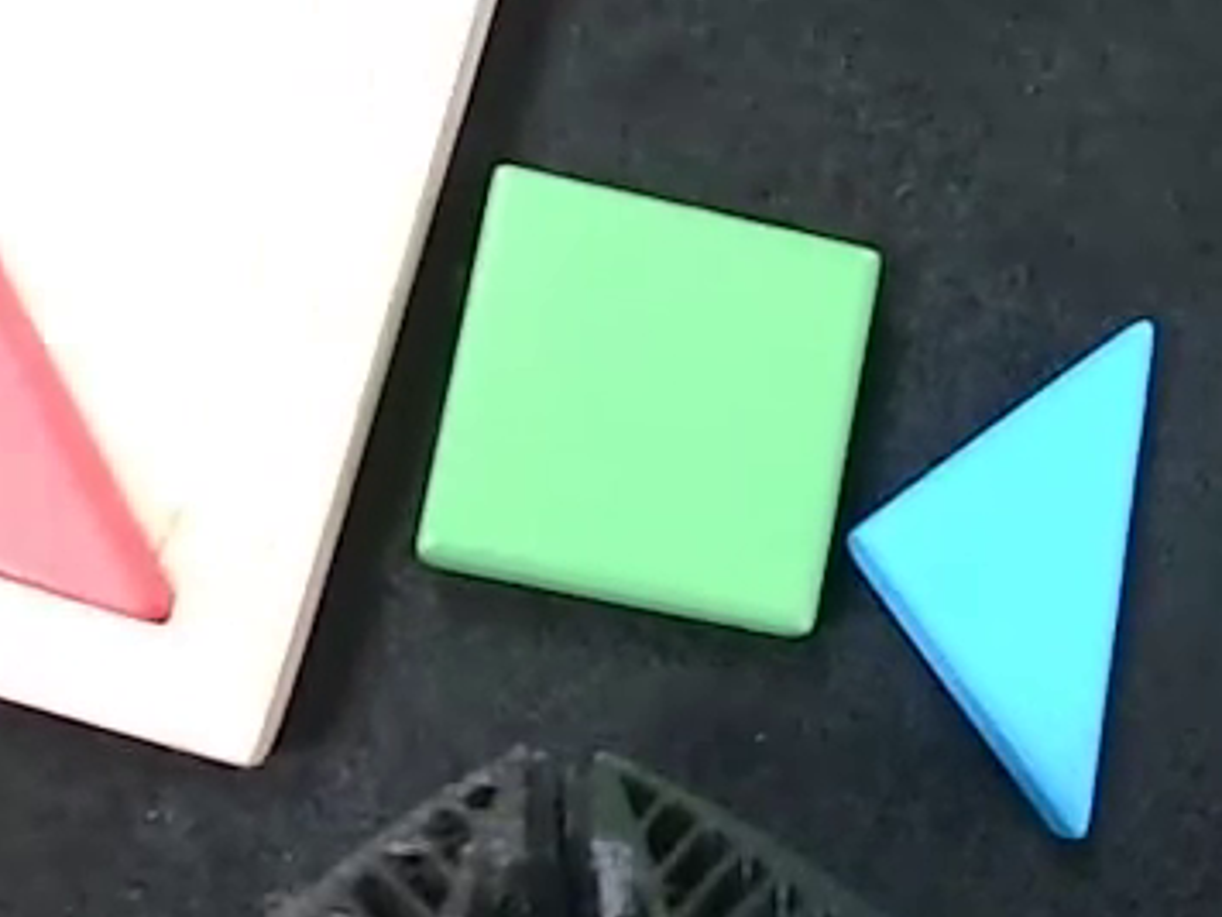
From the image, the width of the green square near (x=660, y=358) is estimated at 0.036 meters.
